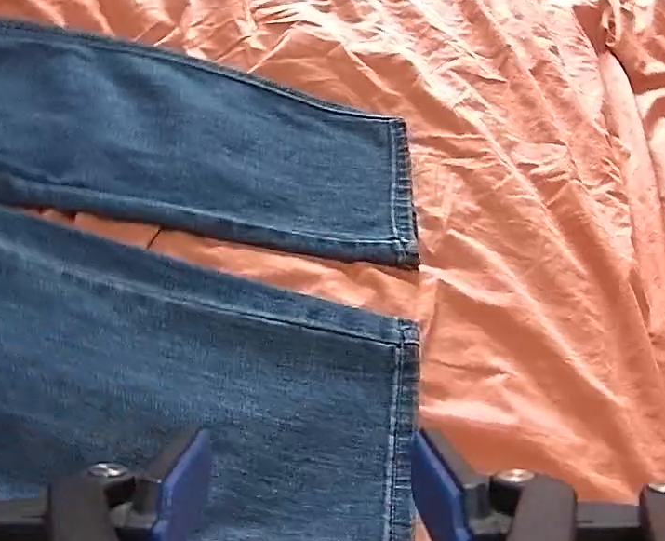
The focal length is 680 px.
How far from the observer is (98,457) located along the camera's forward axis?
0.349 m

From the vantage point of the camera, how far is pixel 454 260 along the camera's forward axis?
1.716 feet

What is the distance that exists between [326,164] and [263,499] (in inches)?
11.33

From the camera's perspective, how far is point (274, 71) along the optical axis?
0.622 metres

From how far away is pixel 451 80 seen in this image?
67.2cm

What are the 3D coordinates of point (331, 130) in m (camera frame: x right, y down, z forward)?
(-0.001, -0.118, 0.587)

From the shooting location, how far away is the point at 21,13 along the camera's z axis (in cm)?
59.5

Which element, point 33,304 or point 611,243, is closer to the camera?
point 33,304

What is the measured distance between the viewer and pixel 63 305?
0.405m

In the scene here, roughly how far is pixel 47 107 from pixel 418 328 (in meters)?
0.339

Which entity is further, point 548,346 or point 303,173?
point 303,173

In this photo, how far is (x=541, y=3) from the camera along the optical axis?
0.860 meters

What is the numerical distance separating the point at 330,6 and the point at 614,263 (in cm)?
41.0

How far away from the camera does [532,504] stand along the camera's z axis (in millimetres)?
86

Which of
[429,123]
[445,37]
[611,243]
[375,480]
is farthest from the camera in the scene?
[445,37]

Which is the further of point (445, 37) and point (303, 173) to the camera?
point (445, 37)

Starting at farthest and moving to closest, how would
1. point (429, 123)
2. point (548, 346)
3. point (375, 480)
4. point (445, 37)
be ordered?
point (445, 37) > point (429, 123) > point (548, 346) > point (375, 480)

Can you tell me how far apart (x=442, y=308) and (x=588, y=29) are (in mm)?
564

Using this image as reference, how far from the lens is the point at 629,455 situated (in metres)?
0.439

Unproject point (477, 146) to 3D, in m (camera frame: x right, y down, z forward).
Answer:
(0.127, -0.108, 0.599)

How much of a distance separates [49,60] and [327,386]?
37.9 cm

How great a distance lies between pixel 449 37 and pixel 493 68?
61 mm

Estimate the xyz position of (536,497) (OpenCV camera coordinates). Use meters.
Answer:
(0.028, 0.030, 0.088)
